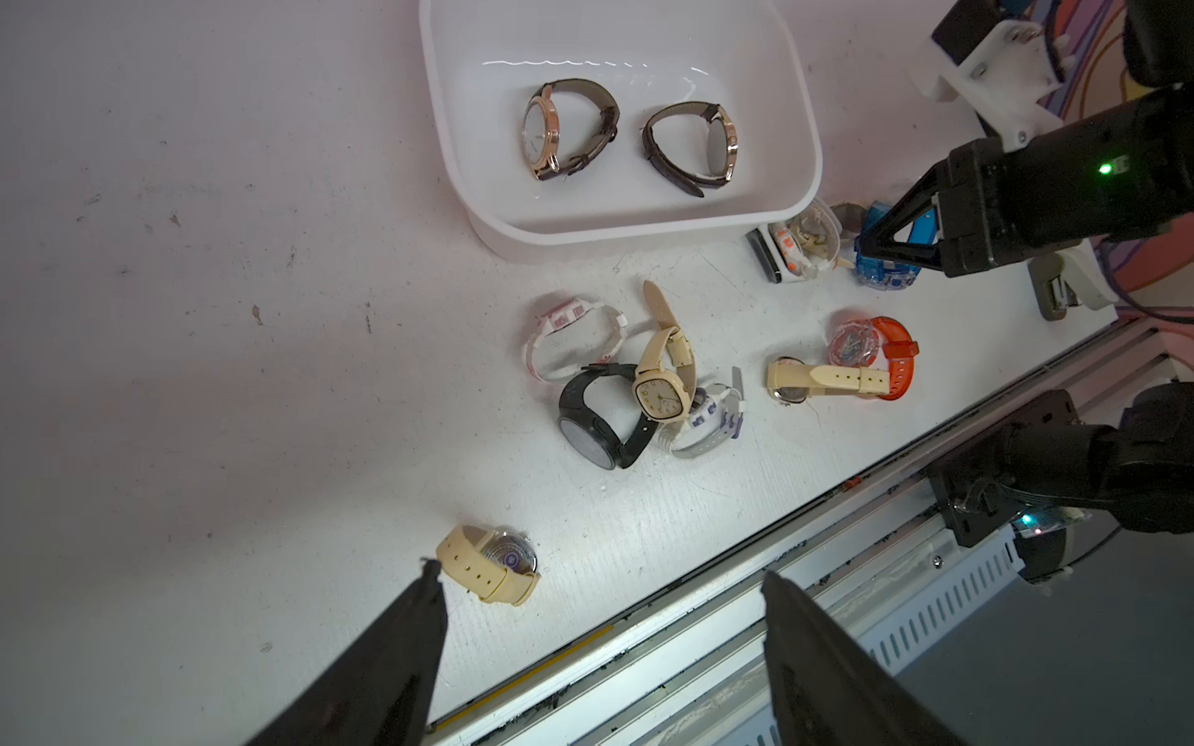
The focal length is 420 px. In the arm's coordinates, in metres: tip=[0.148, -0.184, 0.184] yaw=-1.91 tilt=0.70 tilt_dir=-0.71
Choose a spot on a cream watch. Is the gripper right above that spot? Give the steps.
Cream watch: pixel (490, 572)
Where the gripper would land: (516, 502)
Gap right in the picture ≈ -0.017 m
Gap up in the picture ≈ -0.020 m
Picture right, in the arm's axes = (cos(yaw), sin(yaw)) = (cos(-1.91), sin(-1.91)) = (-0.333, -0.943)
Picture up, in the arm's axes = (-sin(yaw), cos(yaw)) = (0.943, -0.333)
Move = gap right * picture right + gap up * picture up = -0.017 * (-0.333, -0.943) + (-0.020) * (0.943, -0.333) = (-0.013, 0.023) m
Target = tip + move = (0.148, -0.184) + (-0.013, 0.023) = (0.135, -0.161) m
Distance to move = sqrt((-0.013)^2 + 0.023^2) = 0.026 m
Lined up (within 0.02 m)? 0.026 >= 0.02, so no
